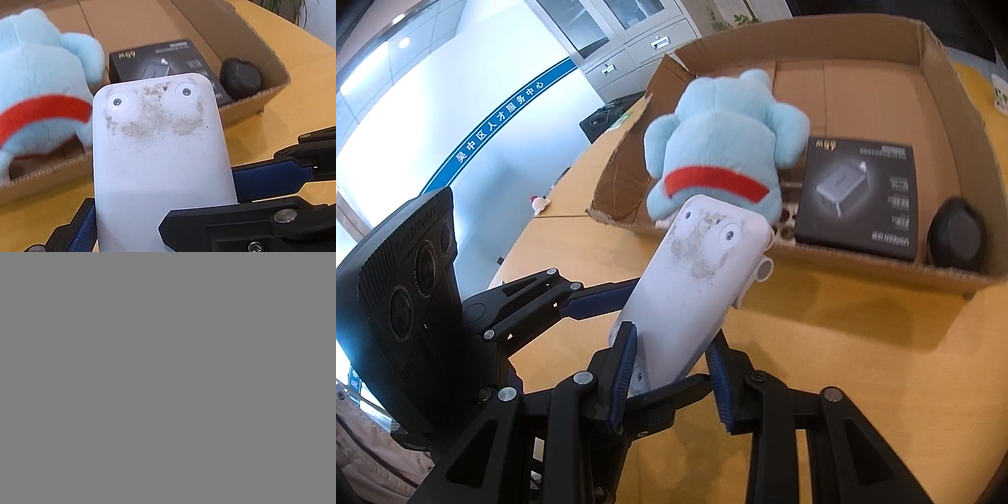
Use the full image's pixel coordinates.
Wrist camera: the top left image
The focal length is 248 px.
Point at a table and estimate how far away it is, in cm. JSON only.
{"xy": [317, 90], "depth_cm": 38.5}
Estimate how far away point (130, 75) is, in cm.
25.4
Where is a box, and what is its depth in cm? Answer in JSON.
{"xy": [245, 30], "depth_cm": 31.4}
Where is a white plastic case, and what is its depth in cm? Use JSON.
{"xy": [160, 180], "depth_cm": 10.8}
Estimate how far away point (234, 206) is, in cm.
7.7
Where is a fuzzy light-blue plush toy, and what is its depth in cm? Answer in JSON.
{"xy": [24, 90], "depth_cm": 17.9}
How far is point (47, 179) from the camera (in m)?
0.19
